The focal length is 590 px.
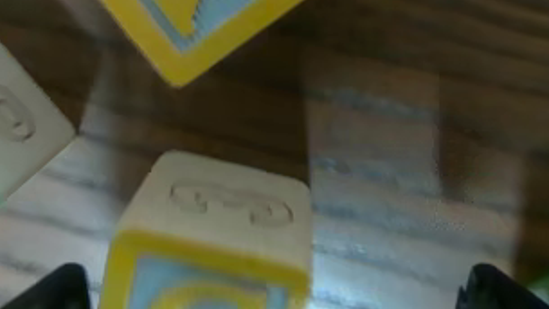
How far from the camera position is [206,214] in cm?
9.2

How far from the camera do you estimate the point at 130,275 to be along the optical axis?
3.39 inches

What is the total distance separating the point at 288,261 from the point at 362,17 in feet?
0.146

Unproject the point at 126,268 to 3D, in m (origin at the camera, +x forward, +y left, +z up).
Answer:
(0.086, 0.021, -0.016)

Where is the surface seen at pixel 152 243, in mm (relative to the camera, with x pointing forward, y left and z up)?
(85, 18, -13)

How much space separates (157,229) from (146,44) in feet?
0.091

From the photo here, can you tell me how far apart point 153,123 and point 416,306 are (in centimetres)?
6.4

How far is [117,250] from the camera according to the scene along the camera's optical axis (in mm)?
86

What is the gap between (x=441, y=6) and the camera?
0.101 metres

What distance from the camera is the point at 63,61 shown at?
0.108m

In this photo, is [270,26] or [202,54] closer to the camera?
[202,54]

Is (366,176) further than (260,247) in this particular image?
Yes

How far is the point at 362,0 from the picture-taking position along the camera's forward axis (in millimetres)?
101

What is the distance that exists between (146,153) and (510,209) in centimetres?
7.0

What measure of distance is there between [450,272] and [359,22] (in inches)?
2.09

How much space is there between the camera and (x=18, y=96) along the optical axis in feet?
0.334

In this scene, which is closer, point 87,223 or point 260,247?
point 260,247

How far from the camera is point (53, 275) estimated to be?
0.089 meters

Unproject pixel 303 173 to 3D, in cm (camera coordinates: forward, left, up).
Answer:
(11.3, -0.5, -0.3)

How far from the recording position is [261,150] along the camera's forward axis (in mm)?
112

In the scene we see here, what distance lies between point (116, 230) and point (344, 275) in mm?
51
